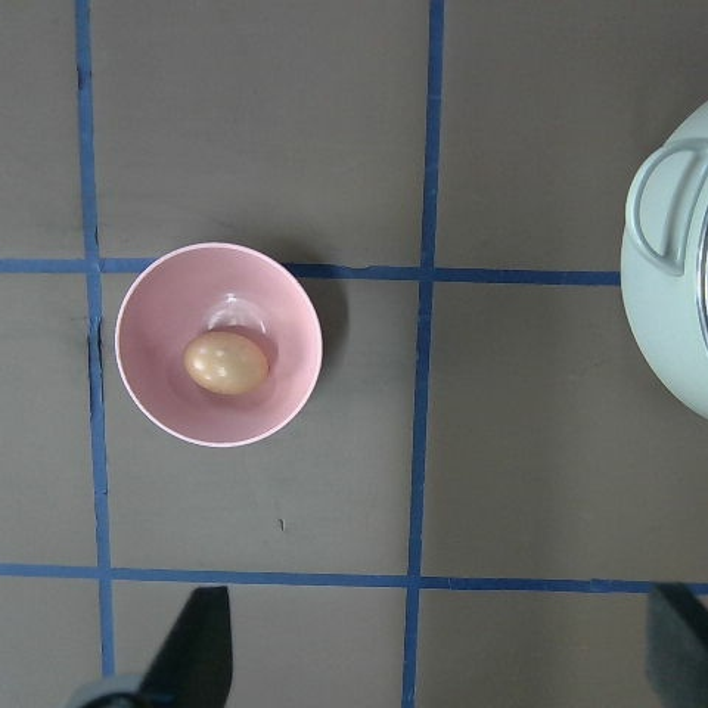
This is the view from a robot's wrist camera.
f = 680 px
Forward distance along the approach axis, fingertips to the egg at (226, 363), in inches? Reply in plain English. The egg at (226, 363) lies ahead of the gripper tips, along the gripper axis, by 12.1 in.
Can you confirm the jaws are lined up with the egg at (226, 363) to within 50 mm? No
